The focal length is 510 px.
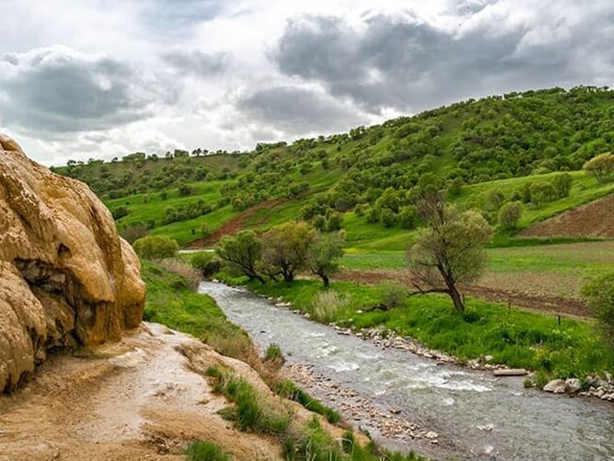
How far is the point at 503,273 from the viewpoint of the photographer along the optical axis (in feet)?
181

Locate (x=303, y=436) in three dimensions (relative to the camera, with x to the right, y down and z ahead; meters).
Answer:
(-0.09, 5.23, 12.98)

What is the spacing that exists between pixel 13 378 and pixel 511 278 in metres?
48.9

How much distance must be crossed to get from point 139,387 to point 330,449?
5160mm

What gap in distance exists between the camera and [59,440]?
922 cm

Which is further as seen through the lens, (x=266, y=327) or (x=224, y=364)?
(x=266, y=327)

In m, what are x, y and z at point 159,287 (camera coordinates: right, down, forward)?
(-13.88, 5.38, 47.80)

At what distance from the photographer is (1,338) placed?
1016cm

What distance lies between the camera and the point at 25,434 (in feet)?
30.1

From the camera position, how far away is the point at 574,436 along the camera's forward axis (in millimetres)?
19741

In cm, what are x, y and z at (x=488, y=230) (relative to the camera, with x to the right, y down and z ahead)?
(1291, -4, 3664)

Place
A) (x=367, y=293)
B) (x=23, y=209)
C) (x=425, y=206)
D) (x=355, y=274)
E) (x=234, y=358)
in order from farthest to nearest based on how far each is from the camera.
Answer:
(x=355, y=274)
(x=367, y=293)
(x=425, y=206)
(x=234, y=358)
(x=23, y=209)

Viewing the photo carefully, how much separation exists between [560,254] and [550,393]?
46.1 meters

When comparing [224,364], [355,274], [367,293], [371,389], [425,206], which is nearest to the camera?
[224,364]

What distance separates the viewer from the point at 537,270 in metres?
55.2

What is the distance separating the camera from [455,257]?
3655cm

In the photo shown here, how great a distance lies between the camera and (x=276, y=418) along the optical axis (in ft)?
43.6

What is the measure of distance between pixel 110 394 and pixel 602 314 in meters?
22.3

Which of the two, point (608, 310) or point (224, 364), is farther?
point (608, 310)

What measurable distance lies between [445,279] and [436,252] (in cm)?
214

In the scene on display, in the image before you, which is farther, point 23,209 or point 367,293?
point 367,293

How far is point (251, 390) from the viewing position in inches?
585

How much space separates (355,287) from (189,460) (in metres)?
46.4
